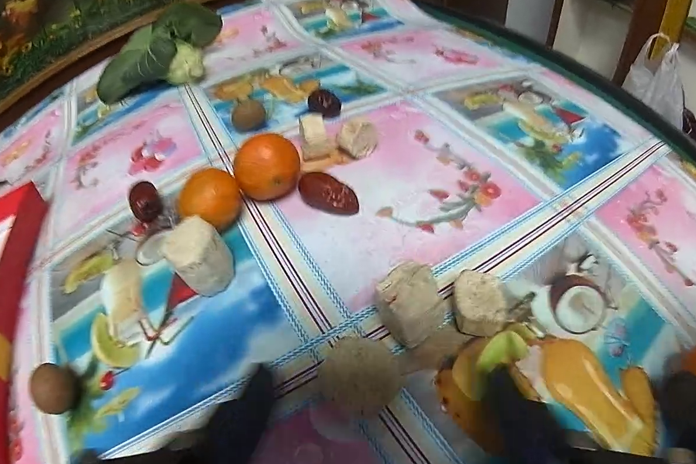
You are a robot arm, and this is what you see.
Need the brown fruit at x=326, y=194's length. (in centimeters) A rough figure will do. Approximately 3 centimeters.
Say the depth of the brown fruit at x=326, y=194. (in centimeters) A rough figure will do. Maybe 16 centimeters.
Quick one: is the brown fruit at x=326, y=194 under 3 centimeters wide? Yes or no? yes
